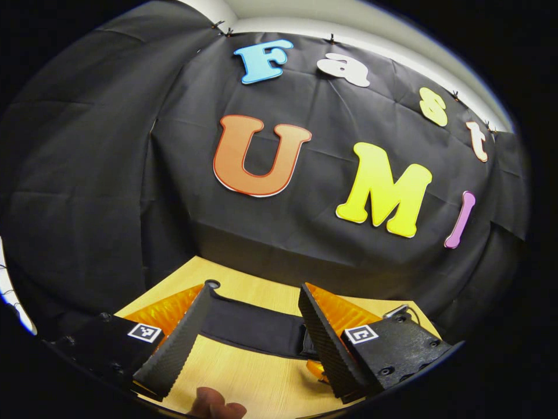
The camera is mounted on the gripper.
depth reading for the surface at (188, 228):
74.7 cm.
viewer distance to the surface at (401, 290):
74.5 cm.
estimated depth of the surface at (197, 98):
62.4 cm.
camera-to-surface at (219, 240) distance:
74.2 cm.
